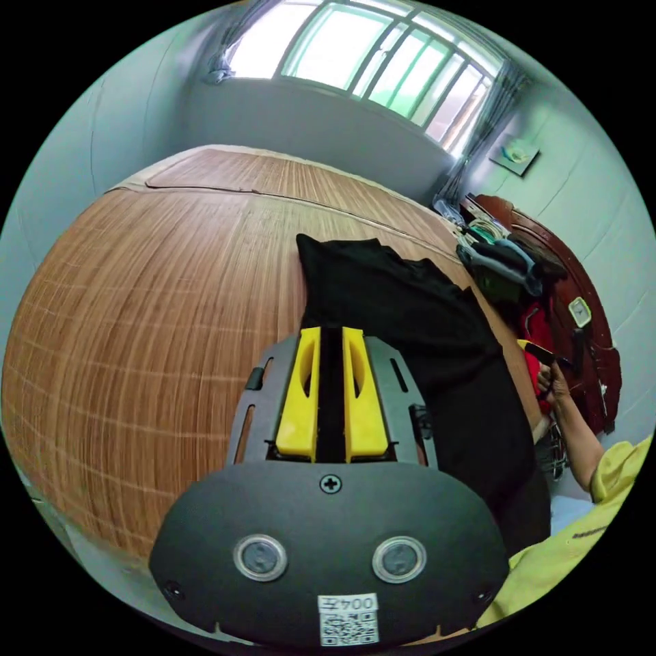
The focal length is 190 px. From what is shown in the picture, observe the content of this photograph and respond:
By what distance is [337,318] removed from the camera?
30.0 centimetres

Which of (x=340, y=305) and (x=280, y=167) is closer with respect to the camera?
(x=340, y=305)

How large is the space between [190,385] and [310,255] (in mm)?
298

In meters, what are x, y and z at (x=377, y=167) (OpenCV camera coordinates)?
(0.493, -1.729, 1.520)

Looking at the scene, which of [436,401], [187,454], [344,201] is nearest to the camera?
[187,454]

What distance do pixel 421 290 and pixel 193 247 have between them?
52.9cm

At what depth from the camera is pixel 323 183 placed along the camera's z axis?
729mm

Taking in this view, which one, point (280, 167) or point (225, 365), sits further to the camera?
point (280, 167)

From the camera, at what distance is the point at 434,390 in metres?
0.304

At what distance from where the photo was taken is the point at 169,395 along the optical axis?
17.8 centimetres

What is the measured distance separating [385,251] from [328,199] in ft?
1.083

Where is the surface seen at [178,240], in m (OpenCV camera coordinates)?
(-0.310, -0.191, 0.296)

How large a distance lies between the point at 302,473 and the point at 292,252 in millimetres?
402

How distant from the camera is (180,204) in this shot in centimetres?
35.3

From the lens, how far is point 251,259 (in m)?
0.334

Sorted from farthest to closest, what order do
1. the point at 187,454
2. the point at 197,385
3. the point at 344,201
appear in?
the point at 344,201, the point at 197,385, the point at 187,454

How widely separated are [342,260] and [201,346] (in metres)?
0.314

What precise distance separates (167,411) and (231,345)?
0.395ft

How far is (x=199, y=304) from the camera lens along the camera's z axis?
0.253 metres

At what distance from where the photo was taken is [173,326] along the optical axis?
0.221 meters

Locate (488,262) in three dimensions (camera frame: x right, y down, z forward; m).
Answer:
(0.716, -0.325, 0.658)

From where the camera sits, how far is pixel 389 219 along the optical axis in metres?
0.733

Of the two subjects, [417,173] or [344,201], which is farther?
[417,173]
